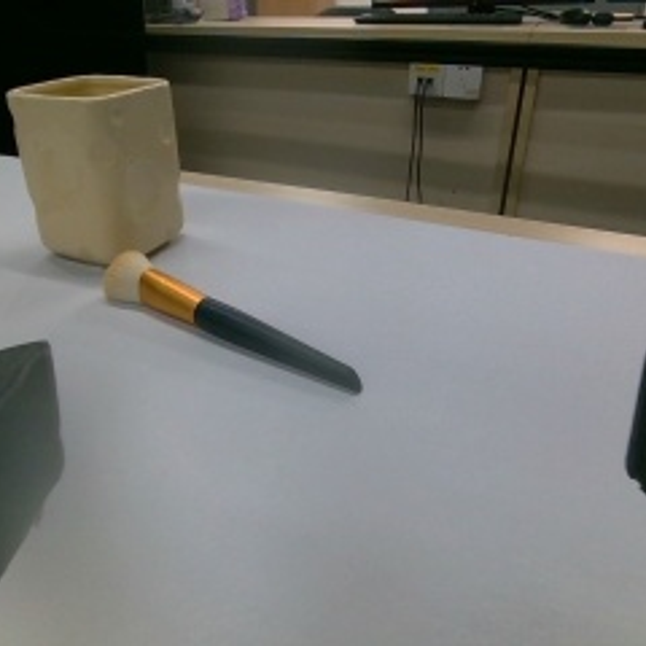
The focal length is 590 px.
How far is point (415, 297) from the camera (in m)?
0.34
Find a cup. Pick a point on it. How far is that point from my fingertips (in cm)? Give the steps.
Where the fingertips would meet: at (335, 356), depth ≈ 11.2 cm
Cup: at (95, 122), depth ≈ 33.4 cm
Forward = object depth − fingertip depth = 33.4 − 11.2 = 22.2 cm
Right of the fingertips ≈ -12.0 cm
Down from the fingertips ≈ -12.1 cm
Distance = √(forward² + right² + down²) = √(22.2² + (-12.0)² + (-12.1)²) = 28.0 cm
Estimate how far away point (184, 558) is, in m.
0.19
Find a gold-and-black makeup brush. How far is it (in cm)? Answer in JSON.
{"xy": [138, 283], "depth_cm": 33.2}
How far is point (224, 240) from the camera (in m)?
0.42
